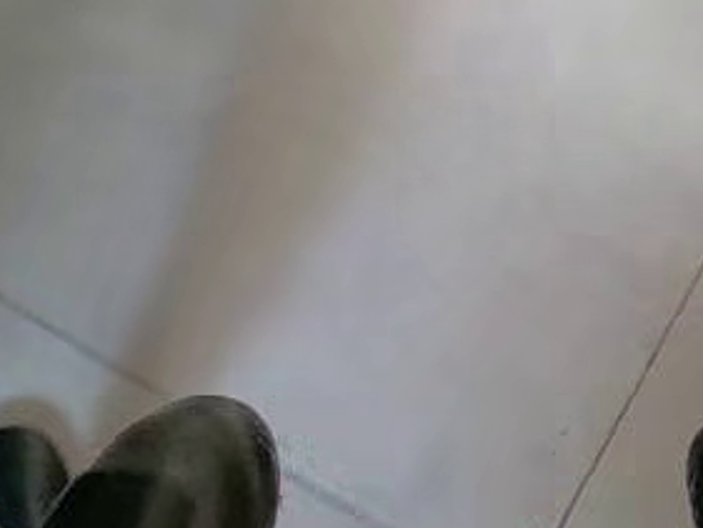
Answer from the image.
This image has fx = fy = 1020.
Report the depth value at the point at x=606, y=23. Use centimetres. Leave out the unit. 72.2
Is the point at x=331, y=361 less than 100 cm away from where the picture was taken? Yes.
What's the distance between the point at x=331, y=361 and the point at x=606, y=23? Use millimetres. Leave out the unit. 311
